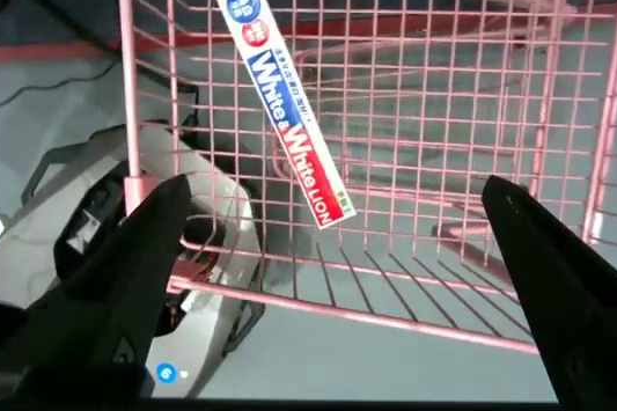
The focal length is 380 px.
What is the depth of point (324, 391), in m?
1.004
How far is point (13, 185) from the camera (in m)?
1.081
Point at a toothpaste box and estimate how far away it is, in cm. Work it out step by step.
Pixel: (288, 110)
Edges: (266, 112), (305, 96)
Size in pixels = sqrt((305 - 266)^2 + (112 - 96)^2) = 42 px
True size: about 3.3 cm
Depth = focal length * true size / size in pixels = 380 * 3.3 / 42 = 29.9 cm
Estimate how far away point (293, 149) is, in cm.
31.0
